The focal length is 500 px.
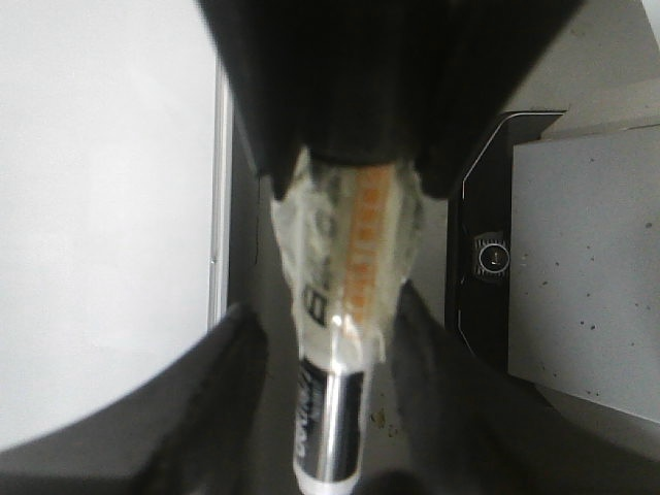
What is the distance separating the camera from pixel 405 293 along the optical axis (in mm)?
112

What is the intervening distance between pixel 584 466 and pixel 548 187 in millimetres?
713

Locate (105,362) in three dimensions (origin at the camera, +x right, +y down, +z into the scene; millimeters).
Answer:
(-150, 92, 341)

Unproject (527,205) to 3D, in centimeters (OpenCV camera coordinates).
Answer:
(29.9, -2.9, 77.4)

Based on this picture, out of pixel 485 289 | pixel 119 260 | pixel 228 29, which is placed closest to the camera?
pixel 228 29

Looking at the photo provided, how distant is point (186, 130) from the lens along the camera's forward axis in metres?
0.387

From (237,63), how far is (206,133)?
35.5cm

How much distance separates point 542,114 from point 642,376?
53.7 cm

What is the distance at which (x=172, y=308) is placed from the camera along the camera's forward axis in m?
0.380

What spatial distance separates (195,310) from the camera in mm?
396

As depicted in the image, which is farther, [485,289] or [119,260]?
[485,289]

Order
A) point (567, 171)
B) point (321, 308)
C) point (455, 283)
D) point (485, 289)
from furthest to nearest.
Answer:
1. point (455, 283)
2. point (485, 289)
3. point (567, 171)
4. point (321, 308)

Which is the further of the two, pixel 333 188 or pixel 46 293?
pixel 46 293

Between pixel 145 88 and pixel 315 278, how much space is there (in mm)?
318

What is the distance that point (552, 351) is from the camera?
2.259ft

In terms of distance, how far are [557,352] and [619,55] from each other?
66.0cm

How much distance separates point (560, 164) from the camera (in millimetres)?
687

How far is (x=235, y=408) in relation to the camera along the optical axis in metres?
0.097

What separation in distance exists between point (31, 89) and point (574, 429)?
13.02 inches

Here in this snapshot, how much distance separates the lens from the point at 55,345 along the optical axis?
0.315 meters

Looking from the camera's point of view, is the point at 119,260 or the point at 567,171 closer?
the point at 119,260

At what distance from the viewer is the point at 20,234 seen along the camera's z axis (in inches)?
11.75

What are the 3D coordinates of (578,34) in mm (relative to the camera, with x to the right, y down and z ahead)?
(494, -380, 1020)
